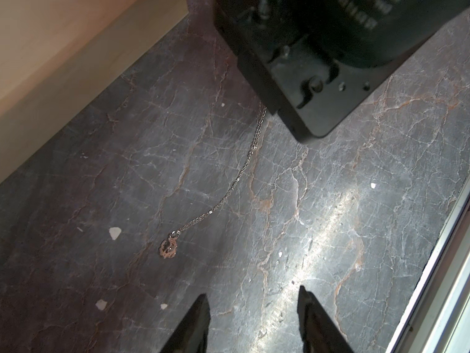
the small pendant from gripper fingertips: 9.3 centimeters
